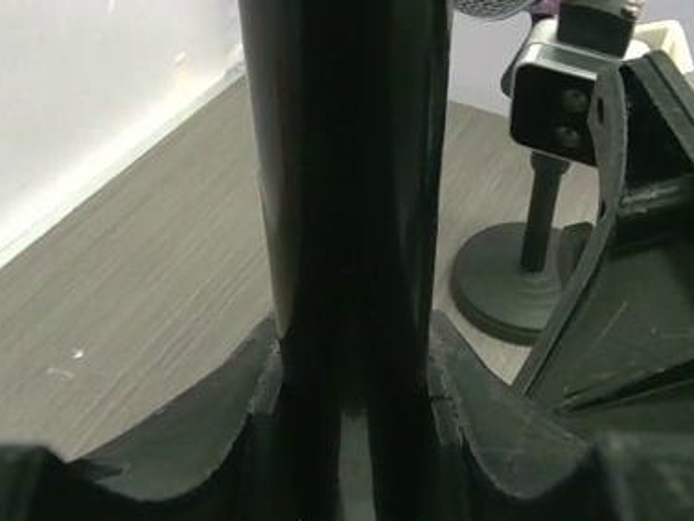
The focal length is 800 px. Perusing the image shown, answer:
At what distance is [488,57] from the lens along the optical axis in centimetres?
70.5

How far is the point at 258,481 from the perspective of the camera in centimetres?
8.9

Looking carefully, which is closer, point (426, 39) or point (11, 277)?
point (426, 39)

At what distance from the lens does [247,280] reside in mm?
566

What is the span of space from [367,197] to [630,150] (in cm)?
13.4

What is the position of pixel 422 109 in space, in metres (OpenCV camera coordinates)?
(0.007, -0.014, 0.071)

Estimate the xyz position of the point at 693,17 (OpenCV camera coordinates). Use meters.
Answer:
(0.267, -0.187, 0.595)

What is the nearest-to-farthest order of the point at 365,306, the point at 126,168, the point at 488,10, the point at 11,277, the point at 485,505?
1. the point at 485,505
2. the point at 365,306
3. the point at 488,10
4. the point at 11,277
5. the point at 126,168

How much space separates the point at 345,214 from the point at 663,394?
0.11 meters

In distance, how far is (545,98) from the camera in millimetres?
256

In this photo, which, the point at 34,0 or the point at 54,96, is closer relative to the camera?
the point at 34,0

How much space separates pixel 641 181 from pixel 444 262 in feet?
1.28

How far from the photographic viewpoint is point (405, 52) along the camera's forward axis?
0.07m

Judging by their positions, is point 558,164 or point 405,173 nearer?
point 405,173

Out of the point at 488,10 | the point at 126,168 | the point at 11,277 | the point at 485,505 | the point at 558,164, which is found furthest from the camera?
the point at 126,168

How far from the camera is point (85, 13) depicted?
59.4cm

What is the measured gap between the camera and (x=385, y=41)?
65 millimetres

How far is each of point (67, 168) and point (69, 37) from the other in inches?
4.09

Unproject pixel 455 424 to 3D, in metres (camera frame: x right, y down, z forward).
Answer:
(0.012, 0.018, 0.087)

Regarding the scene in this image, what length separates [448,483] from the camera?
8.4cm

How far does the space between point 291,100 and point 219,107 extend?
2.209 feet

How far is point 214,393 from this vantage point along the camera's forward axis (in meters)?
0.10
